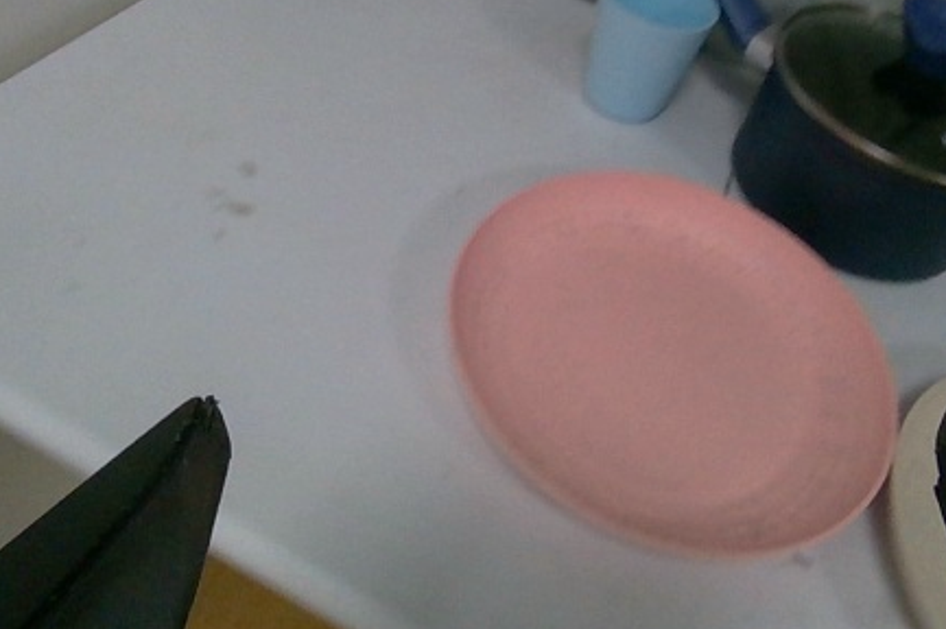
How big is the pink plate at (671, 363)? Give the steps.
Actual size ≈ 22.7 cm
Edges: (459, 259), (885, 472)
Size in pixels = √((885 - 459)² + (472 - 259)²) = 476 px
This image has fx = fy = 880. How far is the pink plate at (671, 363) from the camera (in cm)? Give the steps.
Depth = focal length × actual size / size in pixels = 880 × 22.7 / 476 = 42.0 cm
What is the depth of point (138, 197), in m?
0.490
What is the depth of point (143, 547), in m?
0.081
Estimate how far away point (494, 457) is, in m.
0.398
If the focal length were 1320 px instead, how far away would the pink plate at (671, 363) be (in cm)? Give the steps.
Depth = focal length × actual size / size in pixels = 1320 × 22.7 / 476 = 62.9 cm
